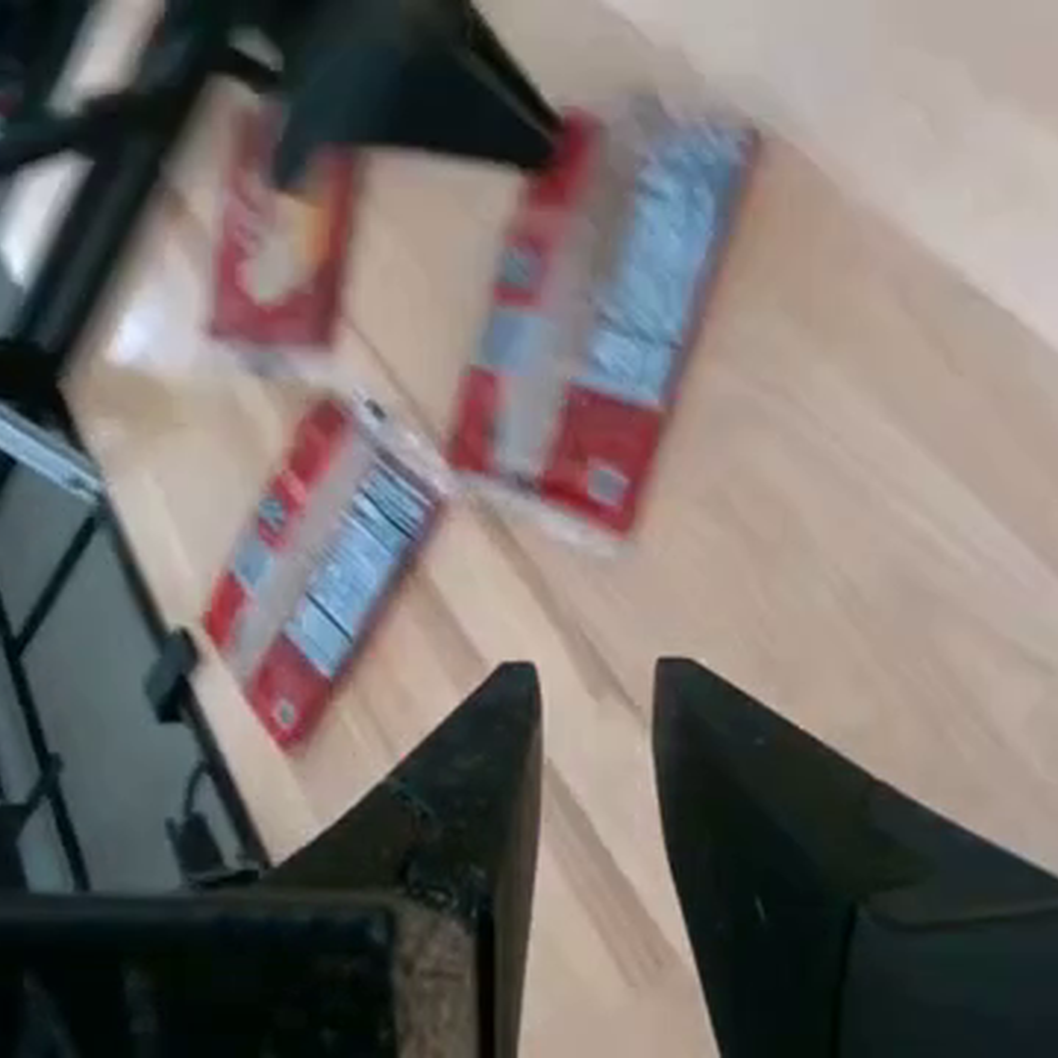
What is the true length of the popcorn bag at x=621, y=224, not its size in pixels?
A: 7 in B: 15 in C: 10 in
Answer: A
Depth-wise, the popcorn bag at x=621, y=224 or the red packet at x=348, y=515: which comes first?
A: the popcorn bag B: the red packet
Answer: A
